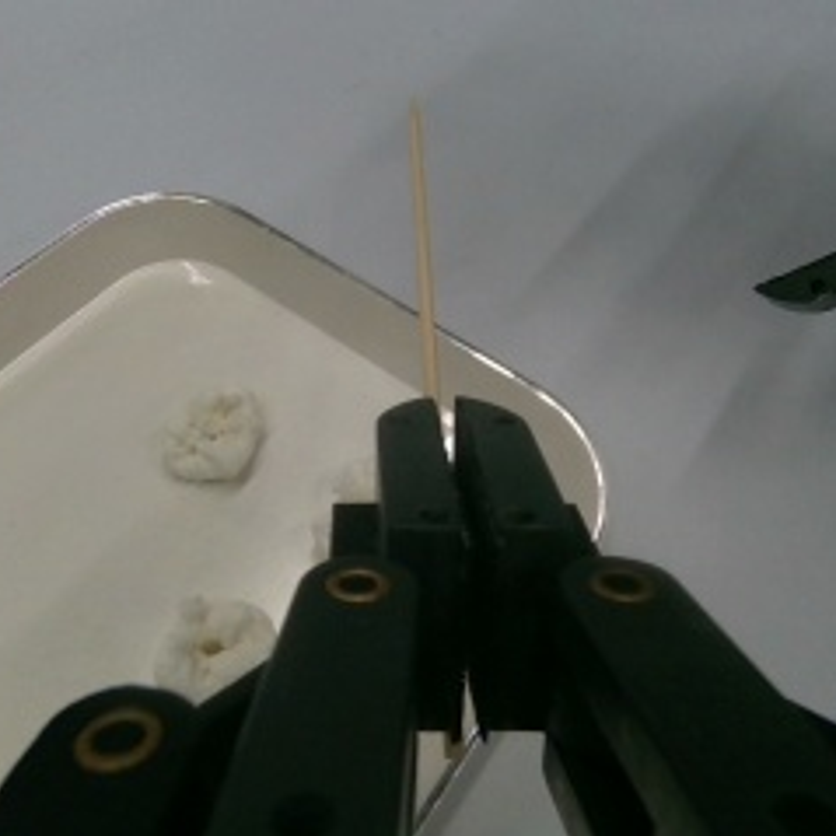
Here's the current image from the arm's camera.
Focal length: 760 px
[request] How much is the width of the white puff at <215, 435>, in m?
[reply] 0.022 m
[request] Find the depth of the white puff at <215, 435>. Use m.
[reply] About 0.177 m from the camera.
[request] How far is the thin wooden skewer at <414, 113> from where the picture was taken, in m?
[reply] I'd say 0.254 m.
